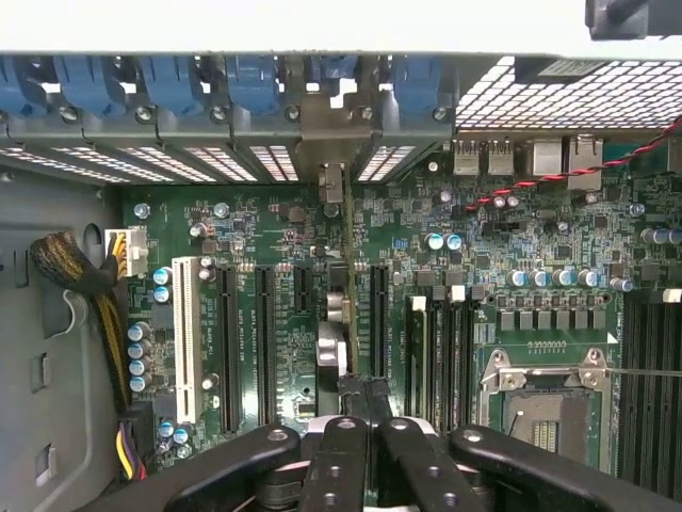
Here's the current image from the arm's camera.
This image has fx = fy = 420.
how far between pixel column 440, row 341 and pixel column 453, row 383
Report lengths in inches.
Approx. 1.0 in.
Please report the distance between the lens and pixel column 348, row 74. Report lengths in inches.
Approx. 4.4 in.
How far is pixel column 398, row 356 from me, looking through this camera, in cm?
Approx. 23.2 cm.
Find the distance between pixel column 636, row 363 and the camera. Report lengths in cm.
Approx. 23.6 cm.
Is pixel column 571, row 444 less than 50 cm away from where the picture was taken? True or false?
True.
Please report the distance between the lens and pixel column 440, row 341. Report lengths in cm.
Approx. 23.2 cm.
